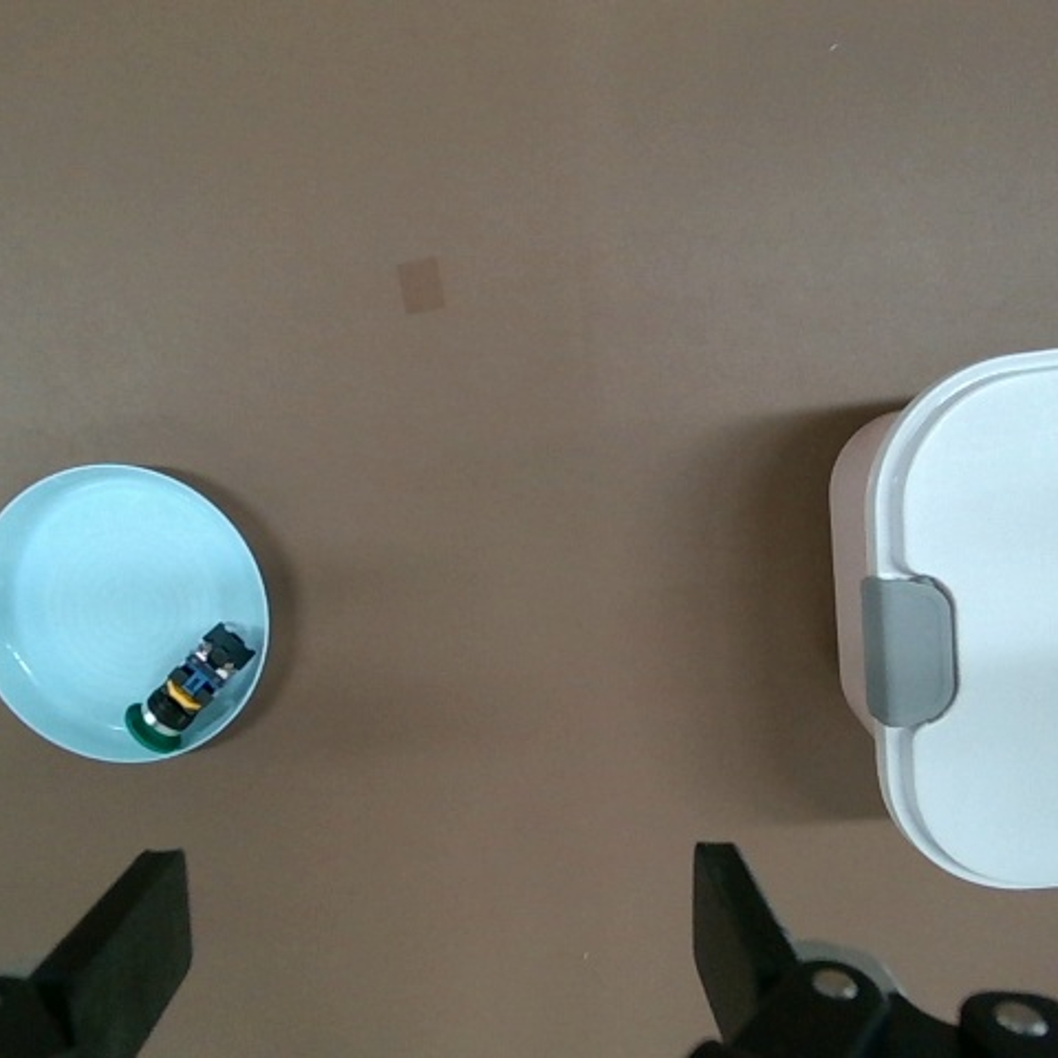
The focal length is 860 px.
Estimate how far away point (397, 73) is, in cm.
48.3
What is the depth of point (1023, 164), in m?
0.476
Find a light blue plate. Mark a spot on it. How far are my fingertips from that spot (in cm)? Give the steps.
Where the fingertips would meet: pixel (447, 861), depth ≈ 16.4 cm
Light blue plate: pixel (109, 567), depth ≈ 53.1 cm
Ahead = object depth − fingertip depth = 53.1 − 16.4 = 36.7 cm
Right of the fingertips ≈ -23.4 cm
Down from the fingertips ≈ -4.4 cm
Straight-line distance = √(ahead² + right² + down²) = √(36.7² + (-23.4)² + (-4.4)²) = 43.7 cm
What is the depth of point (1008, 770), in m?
0.370
